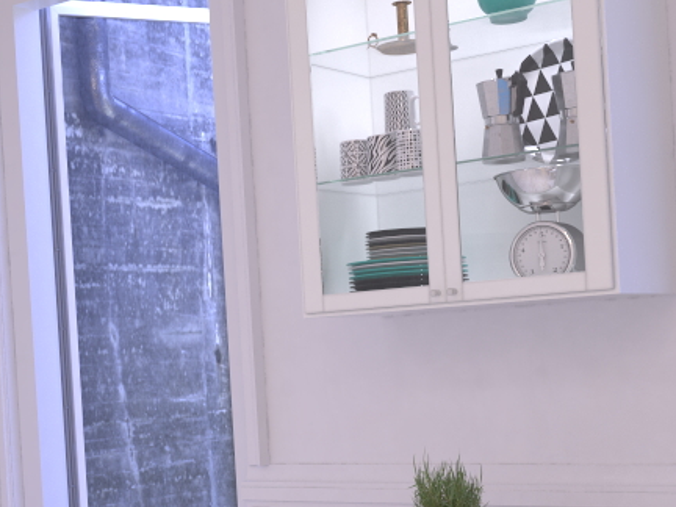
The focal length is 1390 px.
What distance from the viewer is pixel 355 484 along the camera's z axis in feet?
12.7

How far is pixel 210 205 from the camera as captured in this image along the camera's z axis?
17.0 ft

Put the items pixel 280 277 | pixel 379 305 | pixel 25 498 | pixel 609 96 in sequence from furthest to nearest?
1. pixel 25 498
2. pixel 280 277
3. pixel 379 305
4. pixel 609 96

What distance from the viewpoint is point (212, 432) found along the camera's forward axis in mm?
5092

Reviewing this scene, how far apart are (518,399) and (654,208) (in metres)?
0.63

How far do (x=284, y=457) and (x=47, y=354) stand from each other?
1.11 m

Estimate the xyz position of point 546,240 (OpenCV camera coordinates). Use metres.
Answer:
(0.46, -0.03, 3.18)

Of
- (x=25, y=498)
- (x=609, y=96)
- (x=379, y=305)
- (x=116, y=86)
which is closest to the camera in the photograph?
(x=609, y=96)

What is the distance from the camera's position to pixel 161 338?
5016mm

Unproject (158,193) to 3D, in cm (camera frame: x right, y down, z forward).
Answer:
(-65, -22, 507)

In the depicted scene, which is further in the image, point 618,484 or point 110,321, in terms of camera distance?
point 110,321

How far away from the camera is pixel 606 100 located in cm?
313

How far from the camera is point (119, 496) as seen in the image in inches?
192

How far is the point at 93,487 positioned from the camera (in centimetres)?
481

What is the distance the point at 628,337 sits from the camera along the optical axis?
11.5ft

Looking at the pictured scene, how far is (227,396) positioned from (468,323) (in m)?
1.64

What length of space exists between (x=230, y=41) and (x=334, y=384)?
1056 mm

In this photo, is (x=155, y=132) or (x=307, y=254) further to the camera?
(x=155, y=132)

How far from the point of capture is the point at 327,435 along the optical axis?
3.95m

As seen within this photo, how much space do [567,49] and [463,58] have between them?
25 cm

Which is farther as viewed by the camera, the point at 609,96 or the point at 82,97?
the point at 82,97

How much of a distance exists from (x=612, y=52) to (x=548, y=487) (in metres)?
1.10

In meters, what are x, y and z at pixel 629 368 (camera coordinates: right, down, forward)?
(0.71, 0.28, 3.49)
